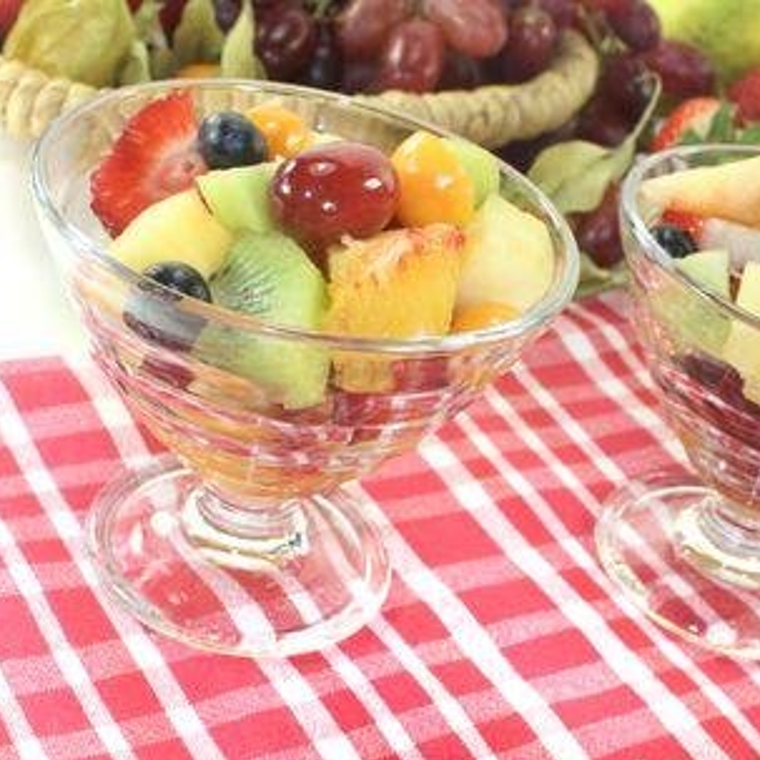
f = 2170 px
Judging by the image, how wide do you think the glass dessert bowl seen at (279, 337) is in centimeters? 10.5 centimetres
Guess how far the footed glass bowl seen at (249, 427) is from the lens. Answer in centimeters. 39.6 centimetres
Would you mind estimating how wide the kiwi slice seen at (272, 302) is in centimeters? 3.1 centimetres
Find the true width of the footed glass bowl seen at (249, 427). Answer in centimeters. 11.1 centimetres
